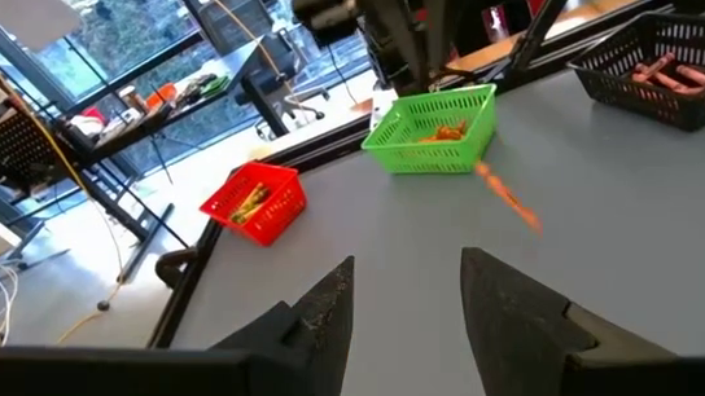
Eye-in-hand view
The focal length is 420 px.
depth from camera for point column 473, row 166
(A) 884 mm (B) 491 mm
(B)
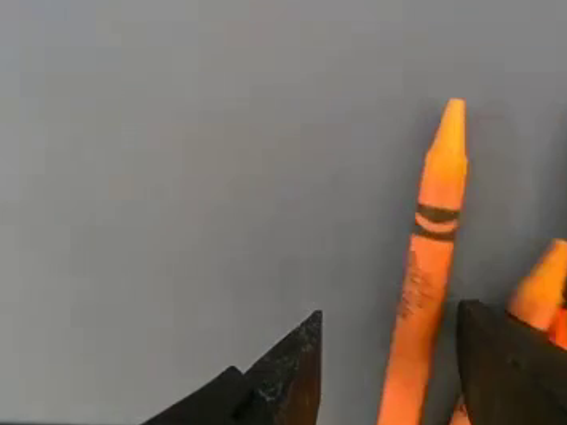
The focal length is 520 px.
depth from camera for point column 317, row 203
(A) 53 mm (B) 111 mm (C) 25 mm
(B)
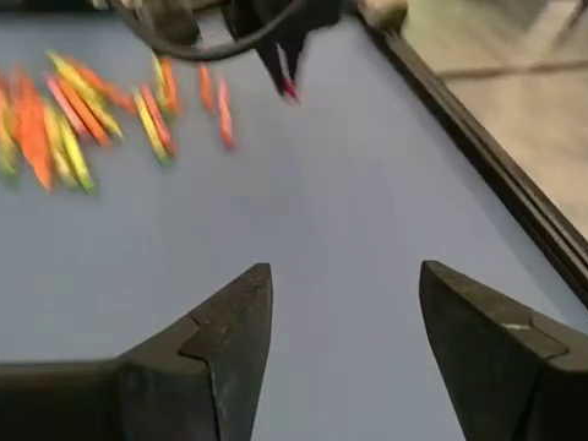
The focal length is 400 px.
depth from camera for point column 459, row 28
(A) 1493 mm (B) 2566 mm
(B)
